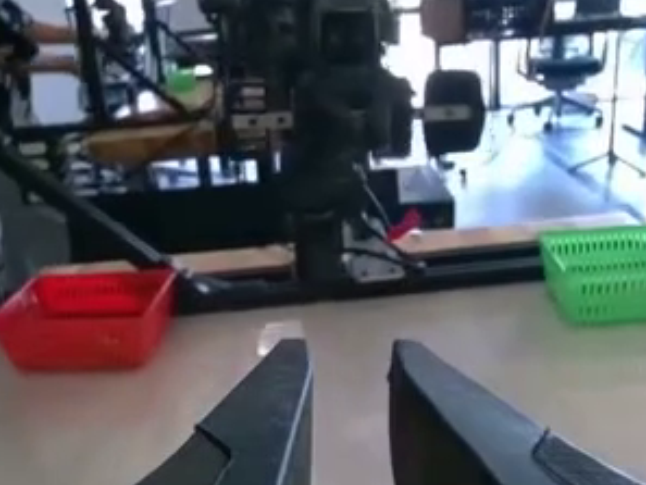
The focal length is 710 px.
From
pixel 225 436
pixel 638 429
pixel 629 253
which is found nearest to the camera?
pixel 225 436

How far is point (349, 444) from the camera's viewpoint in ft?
1.667

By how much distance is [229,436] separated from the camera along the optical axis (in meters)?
0.072

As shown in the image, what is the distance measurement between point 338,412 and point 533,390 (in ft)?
0.511

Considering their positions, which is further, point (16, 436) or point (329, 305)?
point (329, 305)

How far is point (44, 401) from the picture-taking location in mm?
597

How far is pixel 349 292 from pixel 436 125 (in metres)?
0.266

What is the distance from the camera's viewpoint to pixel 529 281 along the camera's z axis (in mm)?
752

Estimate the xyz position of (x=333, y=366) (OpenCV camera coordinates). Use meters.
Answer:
(0.009, 0.109, 0.619)

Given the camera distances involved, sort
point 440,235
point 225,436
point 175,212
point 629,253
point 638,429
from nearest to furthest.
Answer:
point 225,436 → point 638,429 → point 629,253 → point 440,235 → point 175,212

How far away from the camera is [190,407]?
572mm

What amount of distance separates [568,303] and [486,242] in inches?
7.46

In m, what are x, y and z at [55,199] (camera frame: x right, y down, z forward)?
(-0.280, -0.045, 0.727)

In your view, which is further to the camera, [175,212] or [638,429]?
[175,212]

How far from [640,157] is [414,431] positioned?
13.187 feet

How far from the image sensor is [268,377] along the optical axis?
0.291 feet

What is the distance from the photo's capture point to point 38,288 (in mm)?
733

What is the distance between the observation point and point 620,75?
3938 millimetres

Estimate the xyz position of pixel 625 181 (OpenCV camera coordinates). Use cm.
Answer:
(139.1, -27.8, 329.6)

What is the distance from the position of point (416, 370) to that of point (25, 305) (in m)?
0.684

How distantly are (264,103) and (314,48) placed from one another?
2.16 inches

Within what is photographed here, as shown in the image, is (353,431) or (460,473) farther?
(353,431)

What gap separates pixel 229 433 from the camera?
7.3cm
